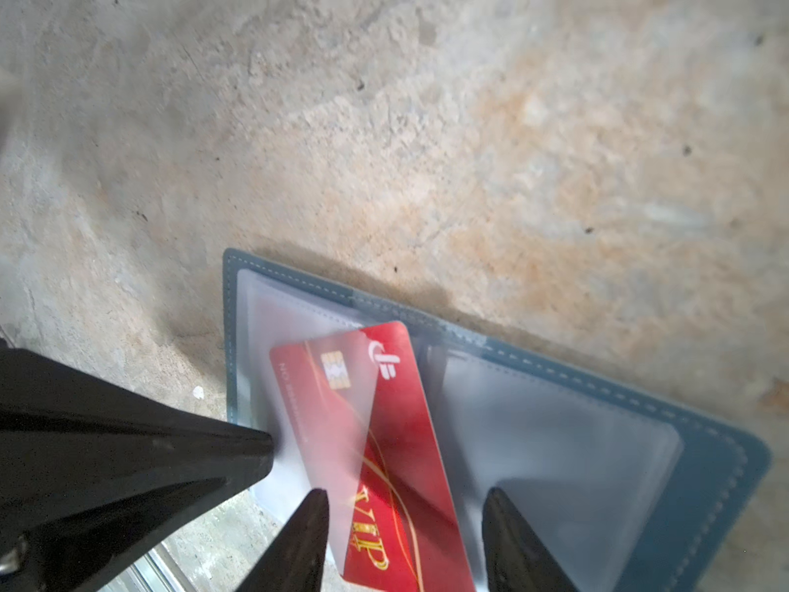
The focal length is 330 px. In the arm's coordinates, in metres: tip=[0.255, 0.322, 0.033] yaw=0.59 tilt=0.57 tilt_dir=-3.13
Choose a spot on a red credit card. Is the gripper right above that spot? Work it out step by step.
Red credit card: pixel (404, 551)
Where the gripper would land: (405, 496)
Offset right in the picture ~ -0.001 m
Offset up in the picture ~ -0.019 m
Picture right, in the arm's axes = (cos(yaw), sin(yaw)) = (cos(0.59), sin(0.59)) = (0.831, 0.556)
Picture up, in the arm's axes = (-sin(yaw), cos(yaw)) = (-0.556, 0.831)
Move = offset right * picture right + offset up * picture up = -0.001 * (0.831, 0.556) + (-0.019) * (-0.556, 0.831) = (0.010, -0.016) m
New position = tip + move = (0.255, 0.322) + (0.010, -0.016) = (0.265, 0.306) m
Distance to move = sqrt(0.010**2 + (-0.016)**2) = 0.019 m
Lined up (within 0.02 m)? 0.019 < 0.02, so yes
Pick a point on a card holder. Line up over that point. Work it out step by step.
Card holder: pixel (631, 477)
Where the gripper would land: (405, 496)
Offset right in the picture ~ 0.056 m
Offset up in the picture ~ 0.017 m
Picture right, in the arm's axes = (cos(yaw), sin(yaw)) = (cos(0.59), sin(0.59)) = (0.831, 0.556)
Picture up, in the arm's axes = (-sin(yaw), cos(yaw)) = (-0.556, 0.831)
Move = offset right * picture right + offset up * picture up = 0.056 * (0.831, 0.556) + 0.017 * (-0.556, 0.831) = (0.037, 0.045) m
New position = tip + move = (0.255, 0.322) + (0.037, 0.045) = (0.292, 0.367) m
Distance to move = sqrt(0.037**2 + 0.045**2) = 0.058 m
Lined up before the move (within 0.02 m)? 0.058 >= 0.02, so no
